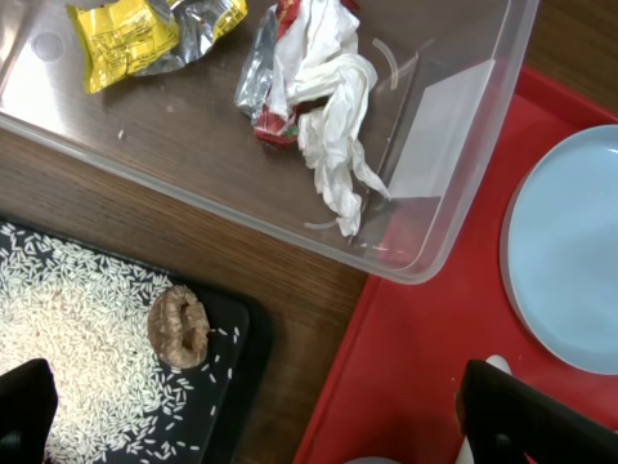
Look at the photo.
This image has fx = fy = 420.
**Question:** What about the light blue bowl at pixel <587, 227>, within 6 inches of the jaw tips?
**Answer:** no

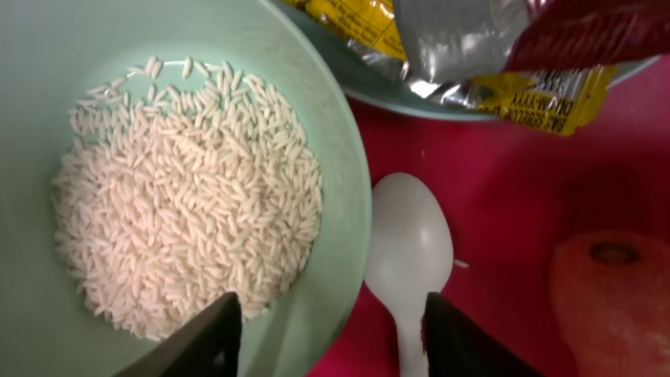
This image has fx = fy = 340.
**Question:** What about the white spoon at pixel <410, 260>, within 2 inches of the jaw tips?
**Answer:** yes

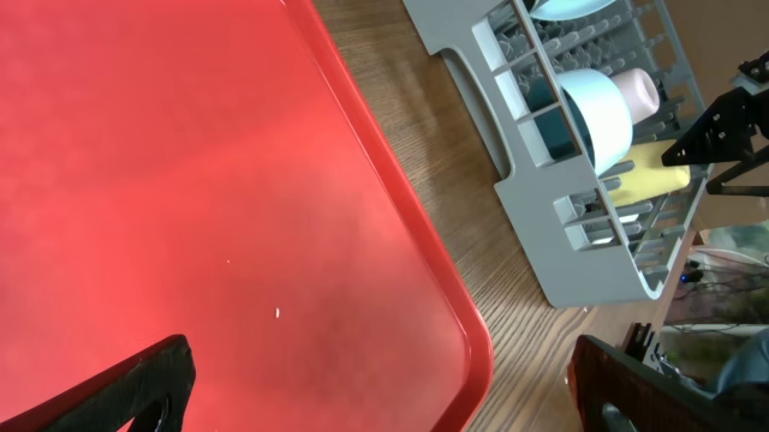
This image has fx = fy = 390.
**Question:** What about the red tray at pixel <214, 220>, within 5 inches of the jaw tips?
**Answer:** no

